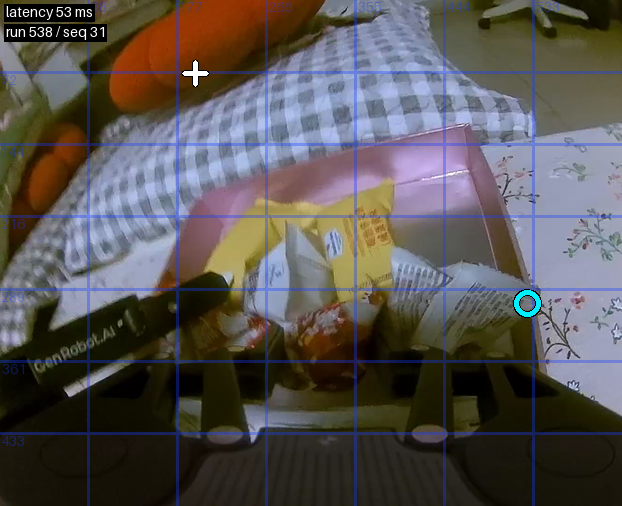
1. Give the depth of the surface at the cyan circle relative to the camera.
About 12.7 centimeters.
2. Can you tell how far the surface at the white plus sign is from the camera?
About 37.0 centimeters.
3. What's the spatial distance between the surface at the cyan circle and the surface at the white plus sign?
About 41.6 centimeters.
